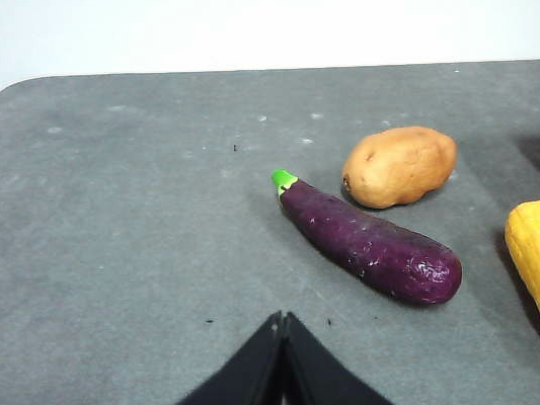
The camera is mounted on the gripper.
How wide do my fingers need to spread to hold the eggplant?
A) 3.3 in B) 1.6 in C) 0.8 in D) 0.4 in
B
What size is the potato along its longest edge?
A) 5.6 in B) 3.6 in
B
Let's figure out how wide the potato is.
A) 1.2 in B) 9.2 in C) 4.7 in D) 2.4 in
D
which one closer to camera, the eggplant or the potato?
A) the potato B) the eggplant
B
